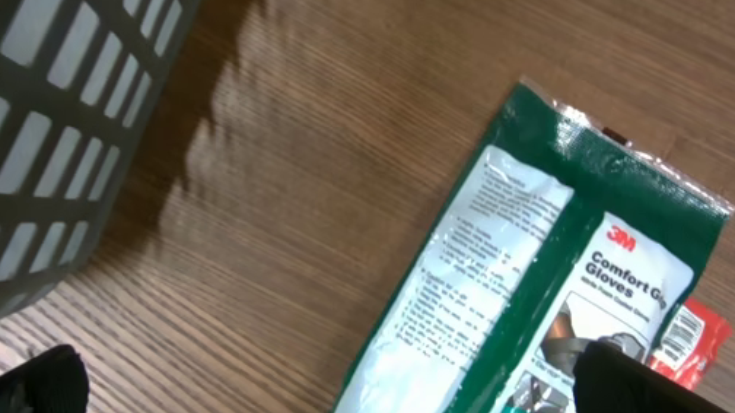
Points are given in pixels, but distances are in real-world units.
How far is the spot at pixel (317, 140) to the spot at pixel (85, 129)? 124 millimeters
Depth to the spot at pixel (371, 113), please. 269 millimeters
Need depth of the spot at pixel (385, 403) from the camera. 239 millimeters
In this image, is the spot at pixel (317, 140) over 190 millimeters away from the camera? Yep
